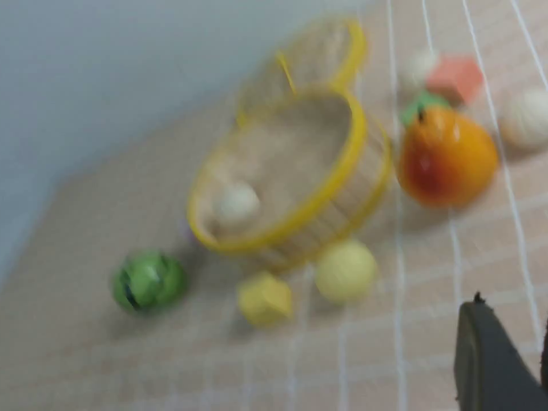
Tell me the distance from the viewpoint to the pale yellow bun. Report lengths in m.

Close to 0.410 metres.

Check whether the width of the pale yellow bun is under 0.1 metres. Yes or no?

yes

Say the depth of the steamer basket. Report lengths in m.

Around 0.446 metres.

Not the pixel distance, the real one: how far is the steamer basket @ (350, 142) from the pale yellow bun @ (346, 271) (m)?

0.113 metres or so.

